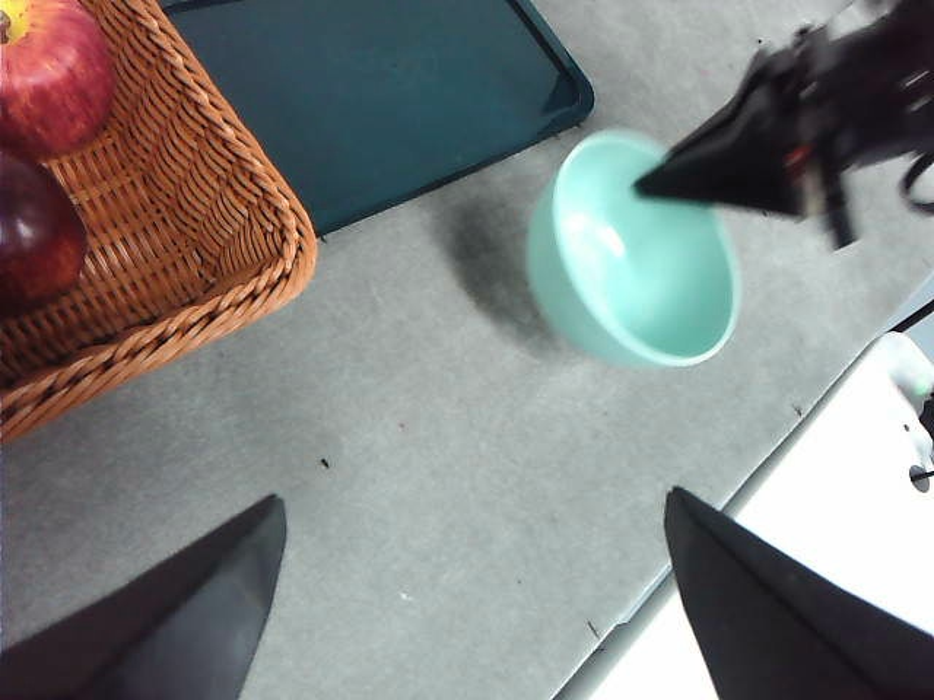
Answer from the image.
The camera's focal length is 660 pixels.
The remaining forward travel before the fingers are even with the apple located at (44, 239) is 139 millimeters.
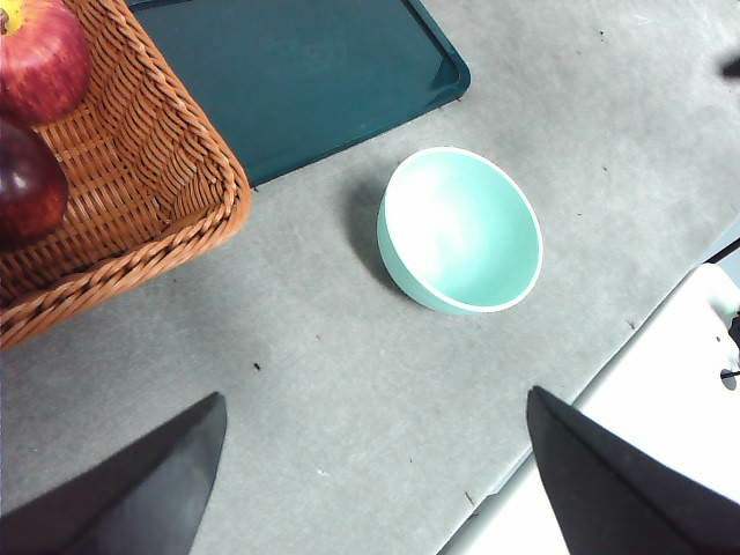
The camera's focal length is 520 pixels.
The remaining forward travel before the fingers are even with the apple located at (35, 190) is 140 millimeters.
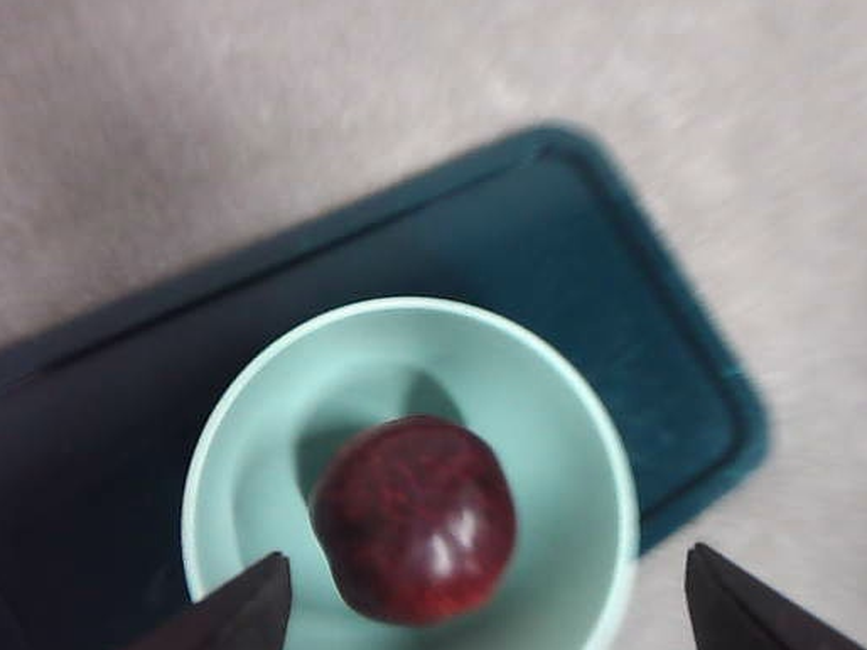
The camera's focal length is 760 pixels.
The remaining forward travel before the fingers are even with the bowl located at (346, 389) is 133 millimeters.
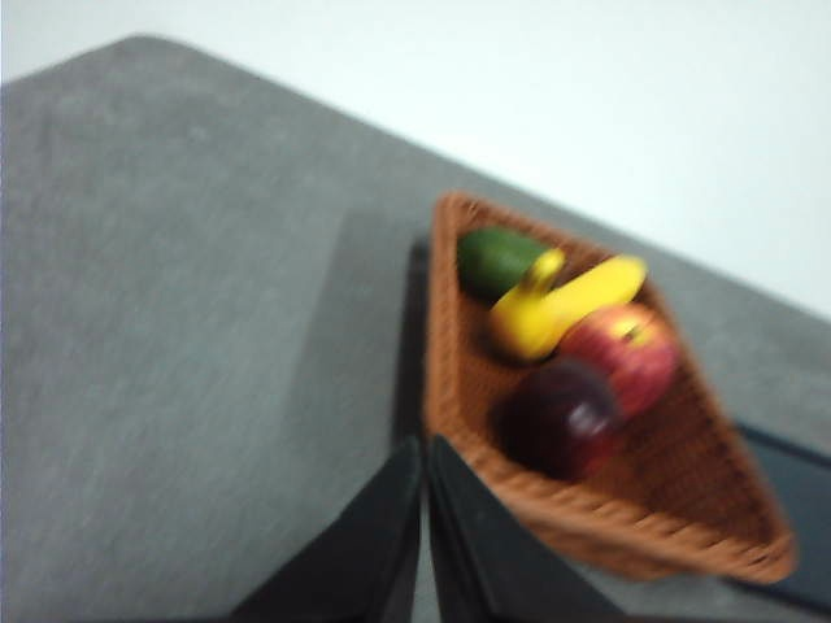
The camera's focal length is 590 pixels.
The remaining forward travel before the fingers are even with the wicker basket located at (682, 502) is 173 millimeters.
